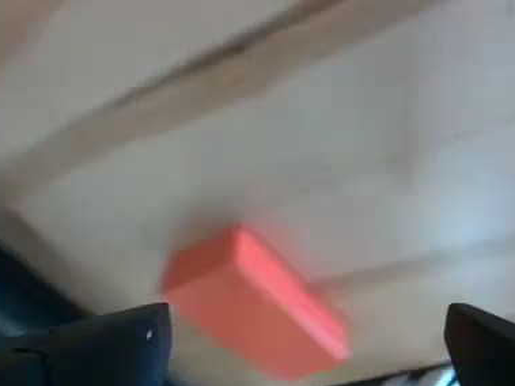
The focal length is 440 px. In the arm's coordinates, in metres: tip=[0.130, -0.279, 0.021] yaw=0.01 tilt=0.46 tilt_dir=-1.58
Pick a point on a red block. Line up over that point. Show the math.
Red block: pixel (234, 291)
Where the gripper would land: (305, 227)
Error right in the picture ≈ -0.022 m
Error up in the picture ≈ -0.020 m
Picture right, in the arm's axes = (cos(yaw), sin(yaw)) = (cos(0.01), sin(0.01)) = (1.000, 0.010)
Picture up, in the arm's axes = (-sin(yaw), cos(yaw)) = (-0.010, 1.000)
Move = error right × picture right + error up × picture up = -0.022 × (1.000, 0.010) + (-0.020) × (-0.010, 1.000) = (-0.022, -0.020) m
New position = tip + move = (0.130, -0.279) + (-0.022, -0.020) = (0.108, -0.299) m
Length of the move = √((-0.022)² + (-0.020)²) = 0.030 m
Lined up already (within 0.02 m)? 0.030 ≥ 0.02, so no
